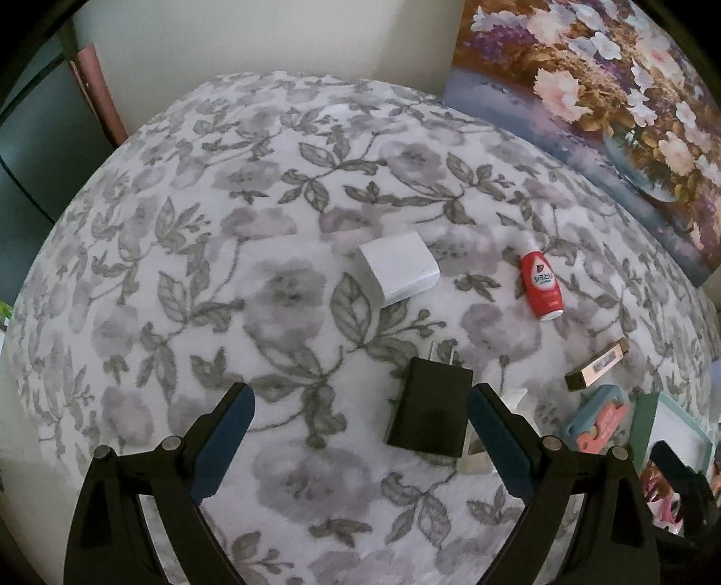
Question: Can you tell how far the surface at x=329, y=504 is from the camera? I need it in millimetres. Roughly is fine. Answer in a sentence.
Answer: The surface at x=329, y=504 sits about 139 millimetres away.

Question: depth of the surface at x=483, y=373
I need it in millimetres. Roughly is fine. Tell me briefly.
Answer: 171 millimetres from the camera.

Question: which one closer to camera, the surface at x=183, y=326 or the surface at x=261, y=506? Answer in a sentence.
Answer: The surface at x=261, y=506 is in front.

